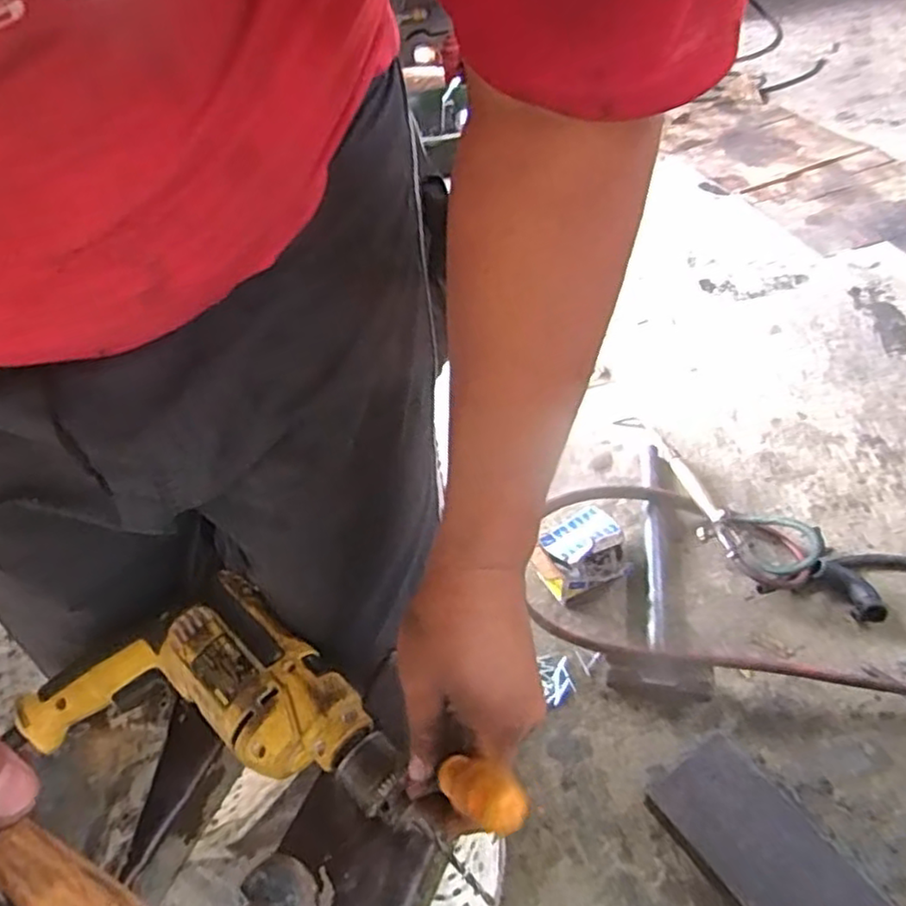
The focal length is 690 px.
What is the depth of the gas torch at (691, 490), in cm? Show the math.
Edges: (629, 418), (741, 550)
Actual size ≈ 31.0 cm
Size in pixels = √((741 - 629)² + (550 - 418)²) = 173 px
Depth = focal length · actual size / size in pixels = 690 · 31.0 / 173 = 123.6 cm
